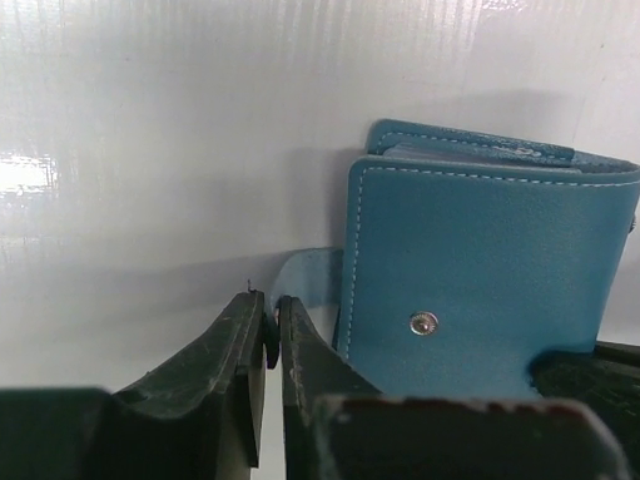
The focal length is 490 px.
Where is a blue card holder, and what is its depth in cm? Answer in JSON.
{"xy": [486, 240], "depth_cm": 13.5}
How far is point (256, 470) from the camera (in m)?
0.102
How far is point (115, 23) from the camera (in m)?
0.119
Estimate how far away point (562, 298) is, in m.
0.139
